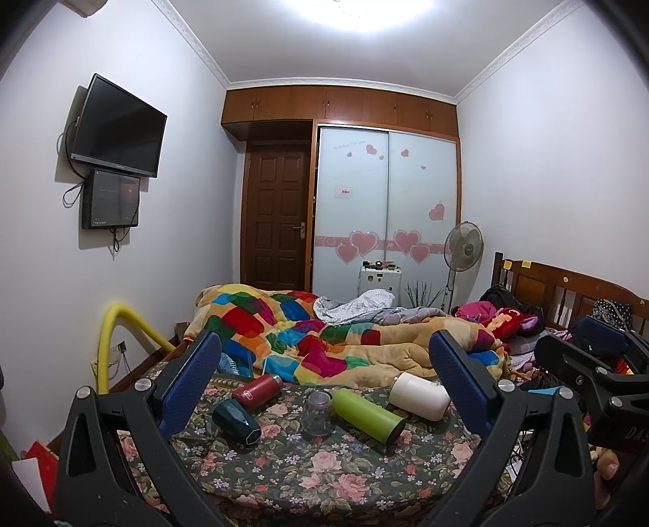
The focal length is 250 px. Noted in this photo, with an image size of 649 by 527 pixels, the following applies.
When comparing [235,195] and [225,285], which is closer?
[225,285]

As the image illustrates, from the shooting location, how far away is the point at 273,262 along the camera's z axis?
3098mm

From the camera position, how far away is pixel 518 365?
2.871 feet

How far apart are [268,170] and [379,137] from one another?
1445 millimetres

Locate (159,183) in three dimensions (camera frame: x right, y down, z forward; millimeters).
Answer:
(-1172, -549, 1420)

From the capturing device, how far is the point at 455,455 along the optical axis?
334 mm

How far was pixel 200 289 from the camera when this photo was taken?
7.272 ft

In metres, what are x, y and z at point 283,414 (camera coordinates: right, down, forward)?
(-0.094, 0.348, 0.487)

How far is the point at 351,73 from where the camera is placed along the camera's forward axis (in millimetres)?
1982

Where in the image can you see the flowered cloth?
[324, 483]

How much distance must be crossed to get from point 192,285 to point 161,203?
2.805 ft

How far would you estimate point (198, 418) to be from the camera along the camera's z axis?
45.7 centimetres

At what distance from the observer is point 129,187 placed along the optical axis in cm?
103.3

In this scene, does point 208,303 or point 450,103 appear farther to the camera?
point 450,103

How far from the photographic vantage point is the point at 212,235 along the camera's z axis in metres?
2.455

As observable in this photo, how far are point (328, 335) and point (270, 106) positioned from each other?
7.670 ft

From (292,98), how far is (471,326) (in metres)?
2.553

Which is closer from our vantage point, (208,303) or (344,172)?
(208,303)
